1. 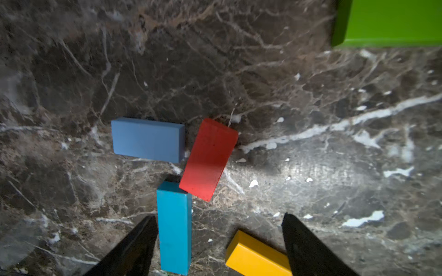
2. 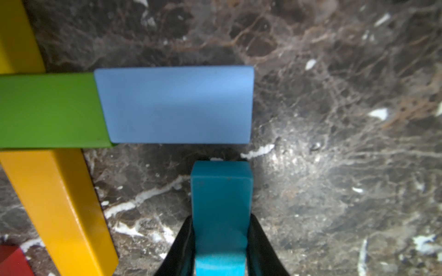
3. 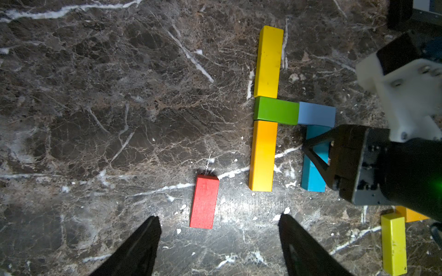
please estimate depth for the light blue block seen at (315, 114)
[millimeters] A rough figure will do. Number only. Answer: 224
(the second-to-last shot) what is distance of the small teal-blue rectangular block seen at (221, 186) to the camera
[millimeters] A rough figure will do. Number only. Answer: 72
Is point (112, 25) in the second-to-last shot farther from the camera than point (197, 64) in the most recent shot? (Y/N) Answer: N.
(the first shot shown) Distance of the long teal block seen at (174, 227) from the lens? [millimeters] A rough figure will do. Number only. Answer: 147
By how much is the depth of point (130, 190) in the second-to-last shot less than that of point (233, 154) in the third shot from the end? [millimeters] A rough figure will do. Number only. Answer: 41
